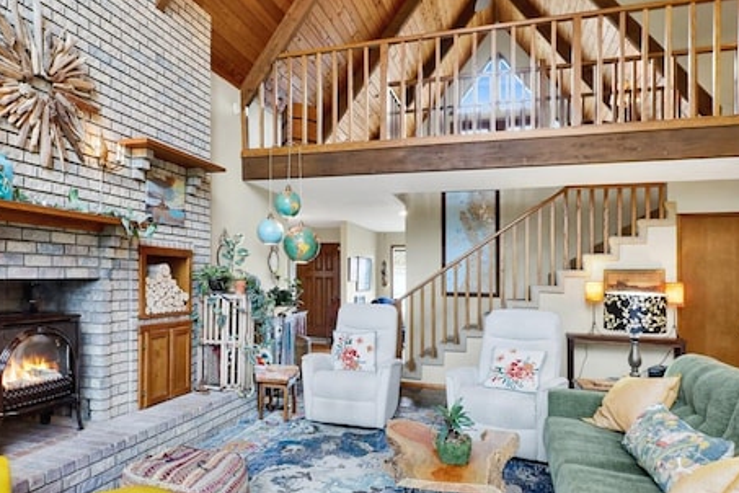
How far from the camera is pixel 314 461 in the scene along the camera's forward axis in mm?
3974

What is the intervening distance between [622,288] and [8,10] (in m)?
5.70

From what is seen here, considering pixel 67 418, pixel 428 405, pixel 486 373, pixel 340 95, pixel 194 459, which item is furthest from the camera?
pixel 340 95

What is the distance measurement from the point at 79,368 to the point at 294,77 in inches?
157

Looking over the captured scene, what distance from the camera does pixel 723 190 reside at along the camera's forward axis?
20.5ft

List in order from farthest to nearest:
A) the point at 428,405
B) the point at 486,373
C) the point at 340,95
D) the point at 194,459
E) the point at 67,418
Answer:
the point at 340,95 > the point at 428,405 > the point at 486,373 > the point at 67,418 > the point at 194,459

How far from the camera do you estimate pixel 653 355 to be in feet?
20.4

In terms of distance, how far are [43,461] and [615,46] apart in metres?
7.87

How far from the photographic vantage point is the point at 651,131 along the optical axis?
15.4ft

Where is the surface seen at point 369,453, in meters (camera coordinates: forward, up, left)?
(4.20, -1.46, 0.01)

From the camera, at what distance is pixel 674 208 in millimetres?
6039

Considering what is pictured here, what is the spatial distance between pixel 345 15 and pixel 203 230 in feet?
10.4

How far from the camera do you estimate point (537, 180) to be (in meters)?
5.71

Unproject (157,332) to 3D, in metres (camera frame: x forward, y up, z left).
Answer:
(4.29, -0.65, 1.62)

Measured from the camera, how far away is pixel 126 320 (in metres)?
3.95

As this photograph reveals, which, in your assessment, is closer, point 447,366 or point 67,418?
point 67,418

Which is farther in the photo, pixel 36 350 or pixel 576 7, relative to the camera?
pixel 576 7

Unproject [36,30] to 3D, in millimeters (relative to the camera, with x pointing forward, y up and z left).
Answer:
(3126, 1256, 1934)

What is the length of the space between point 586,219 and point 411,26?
3.56 meters

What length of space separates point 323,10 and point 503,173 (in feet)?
8.94

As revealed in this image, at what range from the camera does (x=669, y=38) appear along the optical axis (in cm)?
458

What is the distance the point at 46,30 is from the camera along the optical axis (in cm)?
322

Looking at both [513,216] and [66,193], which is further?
[513,216]
